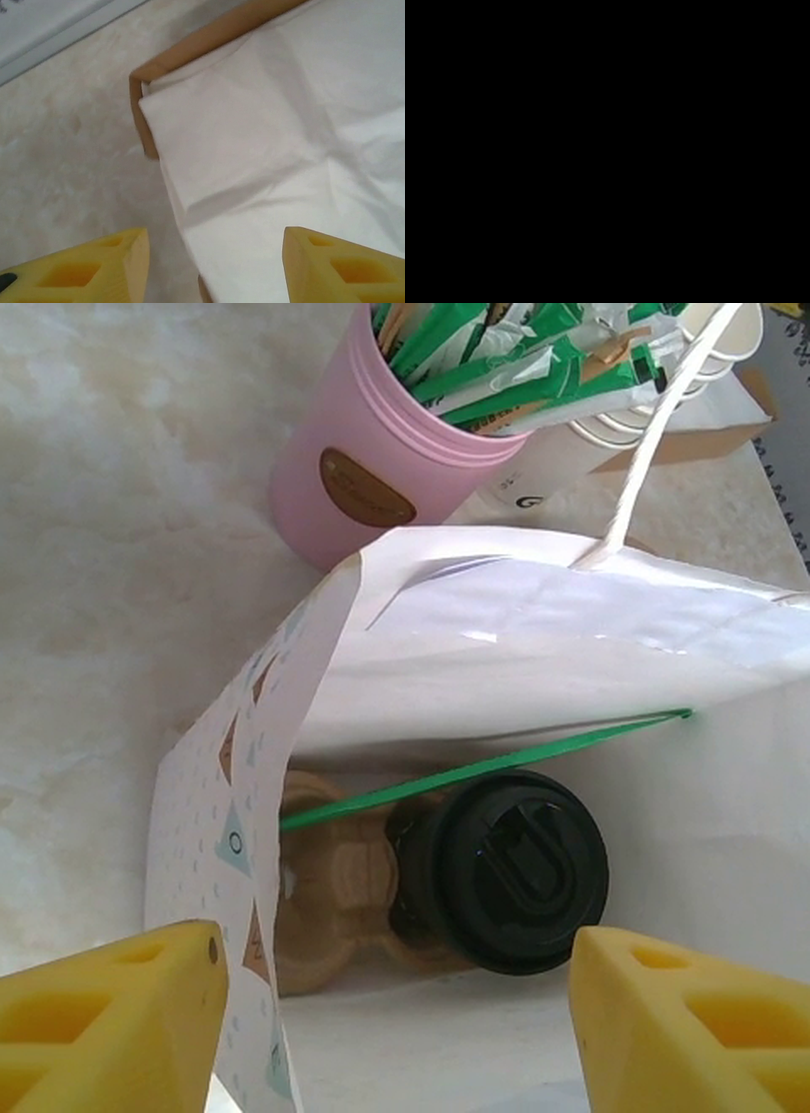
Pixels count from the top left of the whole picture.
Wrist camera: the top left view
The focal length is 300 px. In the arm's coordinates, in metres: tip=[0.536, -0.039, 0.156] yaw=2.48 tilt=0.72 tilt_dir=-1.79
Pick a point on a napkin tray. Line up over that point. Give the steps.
Napkin tray: pixel (143, 121)
Where the gripper would land: (268, 214)
Error right in the picture ~ -0.085 m
Error up in the picture ~ 0.062 m
Picture right, in the arm's axes = (cos(yaw), sin(yaw)) = (cos(2.48), sin(2.48)) = (-0.789, 0.614)
Picture up, in the arm's axes = (-sin(yaw), cos(yaw)) = (-0.614, -0.789)
Move = error right * picture right + error up * picture up = -0.085 * (-0.789, 0.614) + 0.062 * (-0.614, -0.789) = (0.029, -0.101) m
Target = tip + move = (0.536, -0.039) + (0.029, -0.101) = (0.565, -0.140) m
Distance to move = sqrt(0.029**2 + (-0.101)**2) = 0.105 m
Lined up before the move (within 0.02 m)? 0.105 >= 0.02, so no
